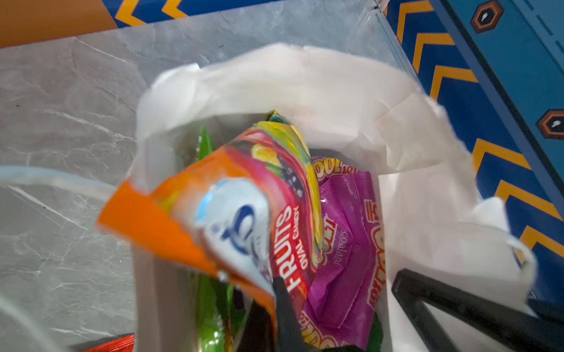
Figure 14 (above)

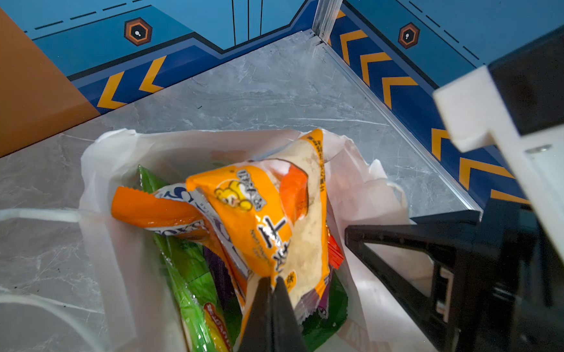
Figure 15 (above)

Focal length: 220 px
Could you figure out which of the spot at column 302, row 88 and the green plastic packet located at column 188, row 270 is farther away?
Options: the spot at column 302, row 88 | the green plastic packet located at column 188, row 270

the spot at column 302, row 88

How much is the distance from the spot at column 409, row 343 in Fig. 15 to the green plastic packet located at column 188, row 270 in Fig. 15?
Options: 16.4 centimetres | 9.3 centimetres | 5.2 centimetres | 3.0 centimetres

16.4 centimetres

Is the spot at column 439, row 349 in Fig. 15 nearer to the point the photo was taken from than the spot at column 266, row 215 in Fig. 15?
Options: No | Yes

No

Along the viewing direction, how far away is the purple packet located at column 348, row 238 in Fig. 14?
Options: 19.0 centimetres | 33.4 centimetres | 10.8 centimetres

19.0 centimetres

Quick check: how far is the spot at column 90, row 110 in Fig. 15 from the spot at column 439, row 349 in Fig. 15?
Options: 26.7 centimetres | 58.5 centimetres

58.5 centimetres

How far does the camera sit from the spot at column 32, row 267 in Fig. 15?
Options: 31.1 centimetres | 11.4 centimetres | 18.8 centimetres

31.1 centimetres

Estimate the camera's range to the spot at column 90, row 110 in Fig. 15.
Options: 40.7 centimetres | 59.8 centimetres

40.7 centimetres

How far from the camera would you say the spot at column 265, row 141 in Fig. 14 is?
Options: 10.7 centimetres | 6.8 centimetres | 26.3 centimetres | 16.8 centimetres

10.7 centimetres

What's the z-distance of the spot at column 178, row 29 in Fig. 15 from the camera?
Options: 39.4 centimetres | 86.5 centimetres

39.4 centimetres

